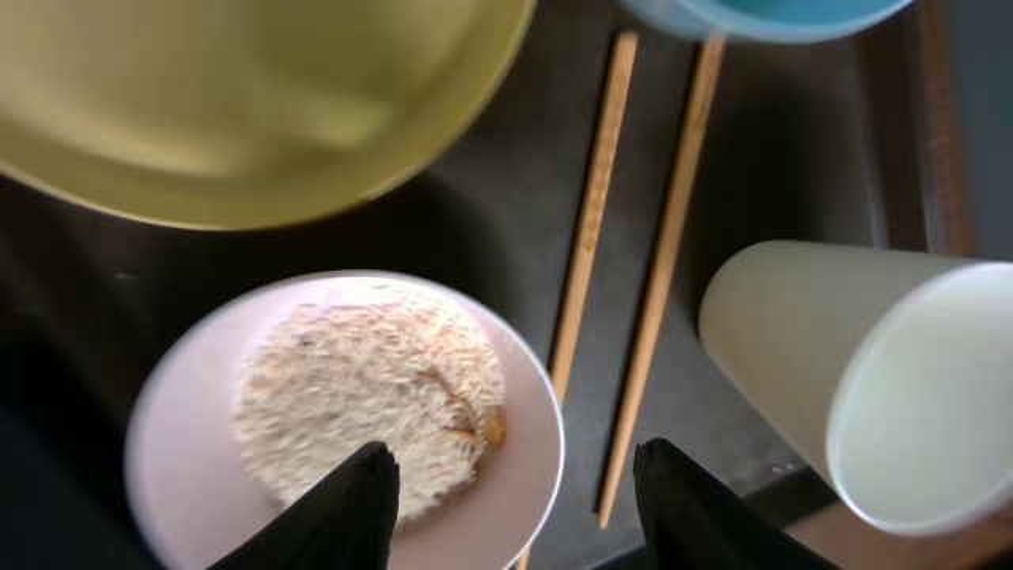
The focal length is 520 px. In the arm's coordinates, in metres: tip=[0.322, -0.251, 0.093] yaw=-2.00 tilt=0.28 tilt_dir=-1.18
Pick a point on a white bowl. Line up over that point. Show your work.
White bowl: pixel (201, 505)
Going straight down, the gripper lands at: (460, 324)
Gap right in the picture: about -0.082 m
Gap up in the picture: about -0.049 m
Picture right, in the arm's axes = (cos(yaw), sin(yaw)) = (cos(-2.00), sin(-2.00)) = (-0.416, -0.909)
Picture up, in the arm's axes = (-sin(yaw), cos(yaw)) = (0.909, -0.416)
Move = gap right * picture right + gap up * picture up = -0.082 * (-0.416, -0.909) + (-0.049) * (0.909, -0.416) = (-0.010, 0.095) m
Target = tip + move = (0.322, -0.251) + (-0.010, 0.095) = (0.312, -0.156) m
Length of the move = sqrt((-0.010)^2 + 0.095^2) = 0.096 m
Lined up already (within 0.02 m)? 0.096 >= 0.02, so no
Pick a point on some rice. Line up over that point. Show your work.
Rice: pixel (374, 371)
Going straight down, the gripper lands at: (460, 324)
Gap right in the picture: about -0.031 m
Gap up in the picture: about -0.020 m
Picture right, in the arm's axes = (cos(yaw), sin(yaw)) = (cos(-2.00), sin(-2.00)) = (-0.416, -0.909)
Picture up, in the arm's axes = (-sin(yaw), cos(yaw)) = (0.909, -0.416)
Move = gap right * picture right + gap up * picture up = -0.031 * (-0.416, -0.909) + (-0.020) * (0.909, -0.416) = (-0.005, 0.036) m
Target = tip + move = (0.322, -0.251) + (-0.005, 0.036) = (0.317, -0.215) m
Length of the move = sqrt((-0.005)^2 + 0.036^2) = 0.036 m
Lined up already (within 0.02 m)? 0.036 >= 0.02, so no
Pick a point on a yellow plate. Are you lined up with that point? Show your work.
Yellow plate: pixel (206, 113)
Going straight down, the gripper lands at: (460, 324)
Gap right in the picture: about -0.076 m
Gap up in the picture: about 0.068 m
Picture right, in the arm's axes = (cos(yaw), sin(yaw)) = (cos(-2.00), sin(-2.00)) = (-0.416, -0.909)
Picture up, in the arm's axes = (-sin(yaw), cos(yaw)) = (0.909, -0.416)
Move = gap right * picture right + gap up * picture up = -0.076 * (-0.416, -0.909) + 0.068 * (0.909, -0.416) = (0.093, 0.041) m
Target = tip + move = (0.322, -0.251) + (0.093, 0.041) = (0.415, -0.210) m
Length of the move = sqrt(0.093^2 + 0.041^2) = 0.102 m
Lined up (within 0.02 m)? 0.102 >= 0.02, so no
